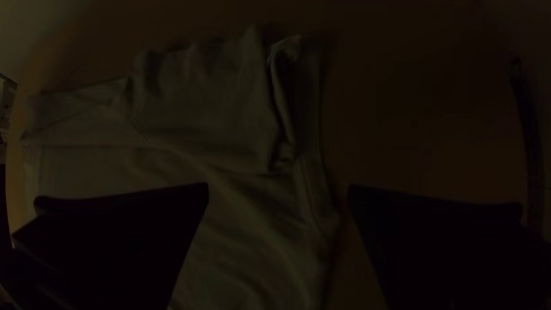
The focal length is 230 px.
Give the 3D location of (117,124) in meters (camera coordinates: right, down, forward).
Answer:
(-0.206, -0.035, 0.253)

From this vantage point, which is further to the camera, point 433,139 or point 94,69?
point 94,69

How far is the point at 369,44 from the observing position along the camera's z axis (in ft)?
0.732

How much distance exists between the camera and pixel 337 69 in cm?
22.5

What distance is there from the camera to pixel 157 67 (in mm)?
246

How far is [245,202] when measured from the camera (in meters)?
0.223

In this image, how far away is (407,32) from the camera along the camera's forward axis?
0.712 ft

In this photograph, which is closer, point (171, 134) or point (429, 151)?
point (429, 151)

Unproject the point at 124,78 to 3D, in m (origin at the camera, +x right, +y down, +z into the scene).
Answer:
(-0.212, -0.101, 0.264)

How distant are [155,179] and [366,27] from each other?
298mm

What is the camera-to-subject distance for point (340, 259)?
0.671 ft

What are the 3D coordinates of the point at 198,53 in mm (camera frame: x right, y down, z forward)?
(-93, -120, 249)

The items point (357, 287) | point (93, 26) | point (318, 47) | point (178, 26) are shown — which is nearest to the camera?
point (357, 287)

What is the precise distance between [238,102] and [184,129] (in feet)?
0.215

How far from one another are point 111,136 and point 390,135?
335 millimetres

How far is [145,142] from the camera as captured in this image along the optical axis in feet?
0.800

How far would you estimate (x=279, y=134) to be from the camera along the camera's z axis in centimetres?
22.5

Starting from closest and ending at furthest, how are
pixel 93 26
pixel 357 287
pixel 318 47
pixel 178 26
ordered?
pixel 357 287
pixel 318 47
pixel 178 26
pixel 93 26

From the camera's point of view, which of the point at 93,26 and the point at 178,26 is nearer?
the point at 178,26

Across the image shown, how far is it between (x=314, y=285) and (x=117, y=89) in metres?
0.340

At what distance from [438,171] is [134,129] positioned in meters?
0.345

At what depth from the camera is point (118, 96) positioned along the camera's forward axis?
0.256m

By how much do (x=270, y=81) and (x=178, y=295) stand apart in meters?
0.267
